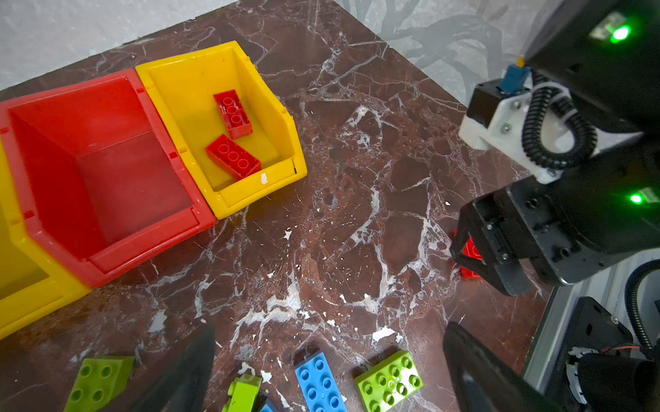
To stop the lime green lego at 390,381 from being pushed sideways into the red lego at 228,155, which side of the lime green lego at 390,381 should a stopper go on, right or left, as the camera sees it?
Options: left | right
left
If the lime green lego at 390,381 is going to bump into the red lego at 228,155 by moving sideways, it has to move which way in the picture, right or left?
Options: left | right
left
With image rows numbered from the top starting at zero, is the row number of the red lego at 228,155 smaller than that of the blue lego at 317,382?
Options: no | yes
yes
